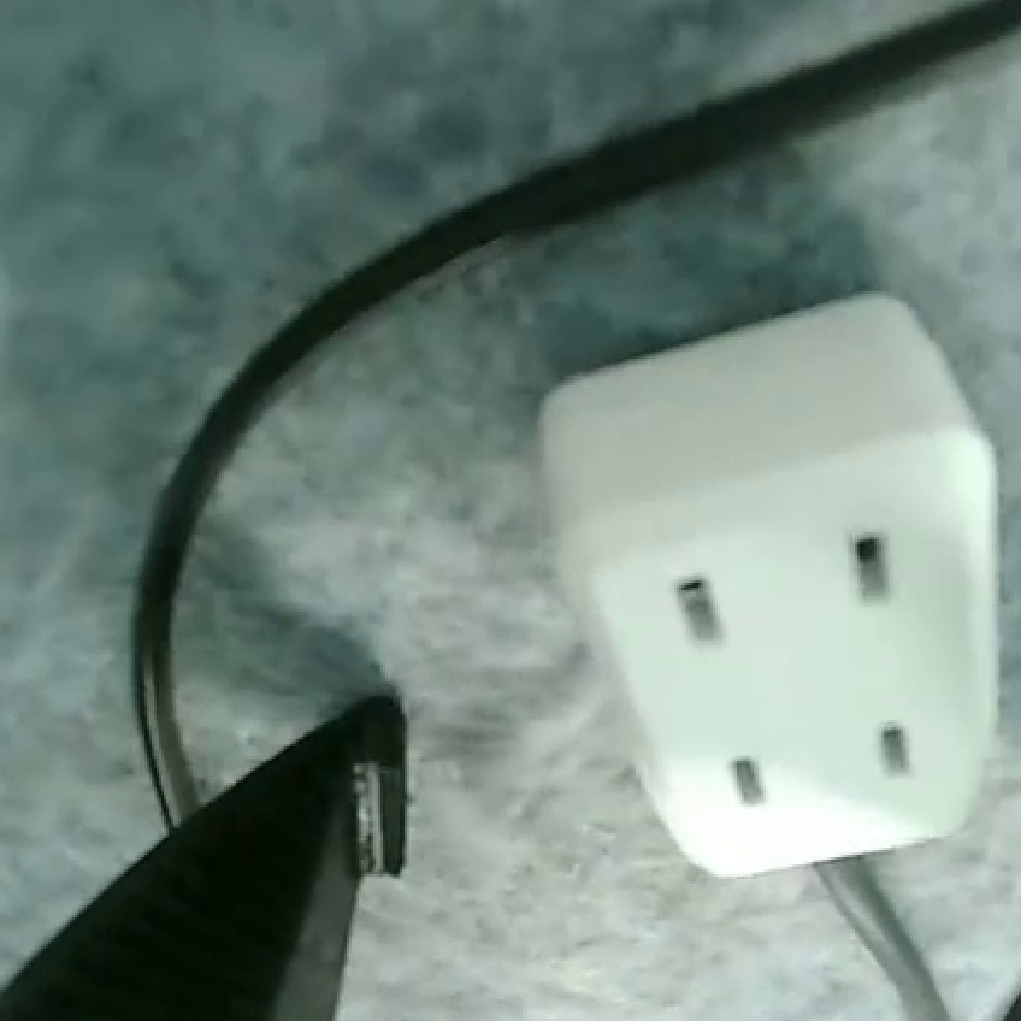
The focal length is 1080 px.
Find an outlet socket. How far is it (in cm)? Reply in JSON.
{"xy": [769, 581], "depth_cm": 8.4}
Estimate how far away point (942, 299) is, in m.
0.085
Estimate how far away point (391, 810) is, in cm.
11.3
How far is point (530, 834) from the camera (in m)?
0.127
